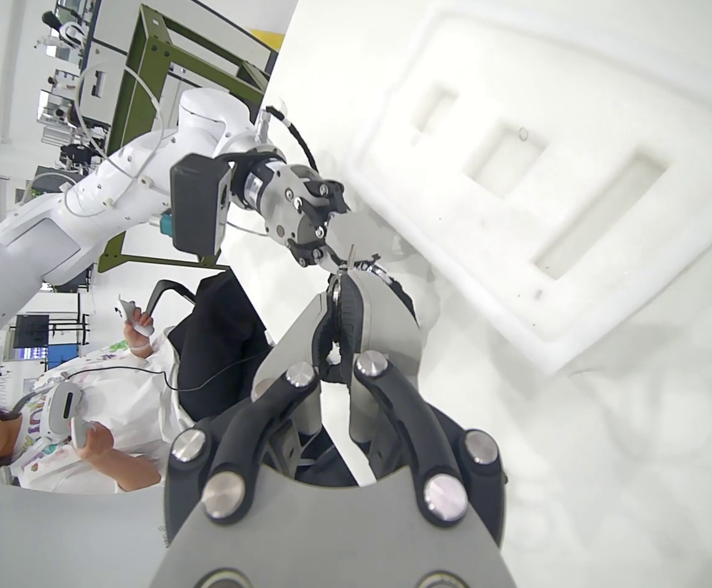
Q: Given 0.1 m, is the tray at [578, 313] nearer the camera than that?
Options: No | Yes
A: No
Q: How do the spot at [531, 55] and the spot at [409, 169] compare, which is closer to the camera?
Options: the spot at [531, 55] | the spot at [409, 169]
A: the spot at [531, 55]
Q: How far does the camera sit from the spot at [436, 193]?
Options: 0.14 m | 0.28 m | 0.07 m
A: 0.28 m
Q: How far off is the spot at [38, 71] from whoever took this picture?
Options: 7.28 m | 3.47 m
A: 3.47 m
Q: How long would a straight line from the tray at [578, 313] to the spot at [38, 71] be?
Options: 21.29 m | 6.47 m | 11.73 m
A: 6.47 m
